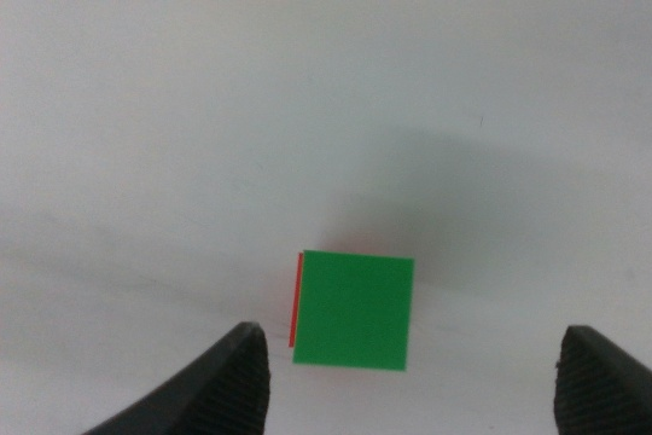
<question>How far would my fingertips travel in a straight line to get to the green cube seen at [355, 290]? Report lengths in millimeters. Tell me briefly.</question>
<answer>Measured from the fingertips, the green cube seen at [355, 290] is 123 mm away.</answer>
